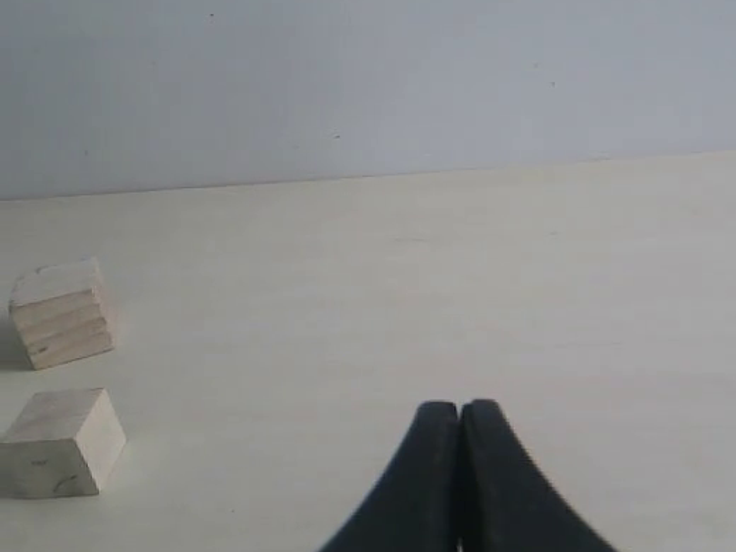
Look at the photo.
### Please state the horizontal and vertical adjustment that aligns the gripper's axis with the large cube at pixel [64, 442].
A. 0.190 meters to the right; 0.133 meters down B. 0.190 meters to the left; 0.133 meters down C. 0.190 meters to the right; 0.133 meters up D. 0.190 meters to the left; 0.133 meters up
B

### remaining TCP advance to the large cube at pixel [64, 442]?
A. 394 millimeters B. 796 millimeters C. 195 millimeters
C

